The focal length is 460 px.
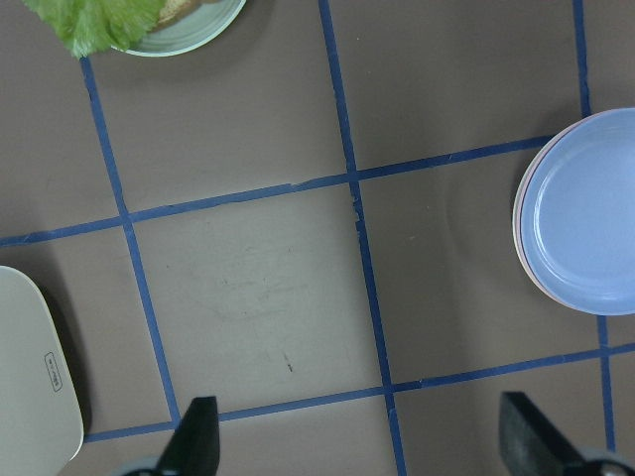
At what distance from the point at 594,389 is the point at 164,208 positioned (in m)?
0.513

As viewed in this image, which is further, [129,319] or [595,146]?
[129,319]

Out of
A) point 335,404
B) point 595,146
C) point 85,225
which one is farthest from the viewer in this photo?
point 335,404

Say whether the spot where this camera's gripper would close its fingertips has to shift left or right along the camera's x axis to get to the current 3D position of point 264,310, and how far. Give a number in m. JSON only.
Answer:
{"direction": "left", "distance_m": 0.073}

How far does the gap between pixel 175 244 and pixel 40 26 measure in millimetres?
252

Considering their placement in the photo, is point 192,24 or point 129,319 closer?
point 192,24

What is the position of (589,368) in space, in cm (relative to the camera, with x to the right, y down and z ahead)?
(29.9, 14.3, 51.0)

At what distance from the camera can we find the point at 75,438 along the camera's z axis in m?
0.497

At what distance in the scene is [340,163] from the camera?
0.474m

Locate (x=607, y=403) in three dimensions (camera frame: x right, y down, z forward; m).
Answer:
(0.324, 0.184, 0.517)

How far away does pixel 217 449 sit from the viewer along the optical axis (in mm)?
146

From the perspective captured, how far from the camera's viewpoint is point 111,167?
0.477 meters

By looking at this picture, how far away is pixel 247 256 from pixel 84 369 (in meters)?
0.227

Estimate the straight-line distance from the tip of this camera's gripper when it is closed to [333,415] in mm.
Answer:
388

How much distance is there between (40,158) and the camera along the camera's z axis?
0.476m

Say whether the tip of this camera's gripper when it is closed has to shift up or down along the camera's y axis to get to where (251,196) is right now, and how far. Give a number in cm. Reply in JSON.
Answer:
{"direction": "up", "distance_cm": 10.2}

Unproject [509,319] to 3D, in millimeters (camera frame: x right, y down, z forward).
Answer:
(206, 87, 501)

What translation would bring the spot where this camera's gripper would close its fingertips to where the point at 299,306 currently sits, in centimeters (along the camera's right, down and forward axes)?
(-3.5, 1.5, 33.9)

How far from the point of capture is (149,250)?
491mm

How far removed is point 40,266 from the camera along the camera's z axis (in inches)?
19.49

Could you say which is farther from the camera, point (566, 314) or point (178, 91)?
point (566, 314)

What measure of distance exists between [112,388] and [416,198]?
39.7cm

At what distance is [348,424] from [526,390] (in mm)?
203

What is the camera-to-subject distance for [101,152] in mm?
474

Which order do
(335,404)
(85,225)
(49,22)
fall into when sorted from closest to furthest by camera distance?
(49,22) < (85,225) < (335,404)

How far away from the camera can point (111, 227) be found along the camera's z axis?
488mm

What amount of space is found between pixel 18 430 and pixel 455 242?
46.2 cm
